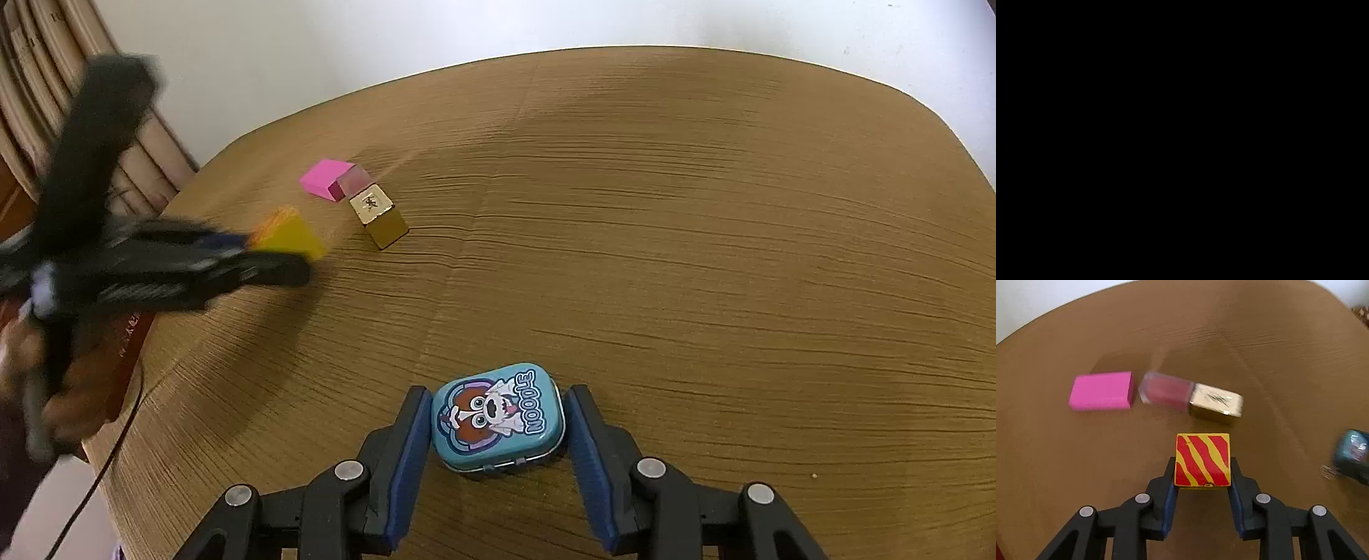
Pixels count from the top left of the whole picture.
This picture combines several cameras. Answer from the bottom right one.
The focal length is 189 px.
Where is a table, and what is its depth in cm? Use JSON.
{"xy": [1266, 337], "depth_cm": 21.8}
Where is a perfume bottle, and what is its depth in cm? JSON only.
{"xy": [1190, 399], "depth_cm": 14.5}
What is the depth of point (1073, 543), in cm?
4.9
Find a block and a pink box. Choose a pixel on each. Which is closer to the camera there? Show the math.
Block: at (1203, 460), depth ~ 9.8 cm
Pink box: at (1102, 390), depth ~ 14.9 cm
Comparison: 9.8 < 14.9
Closer: block
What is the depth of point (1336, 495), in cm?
13.6
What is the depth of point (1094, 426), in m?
0.150
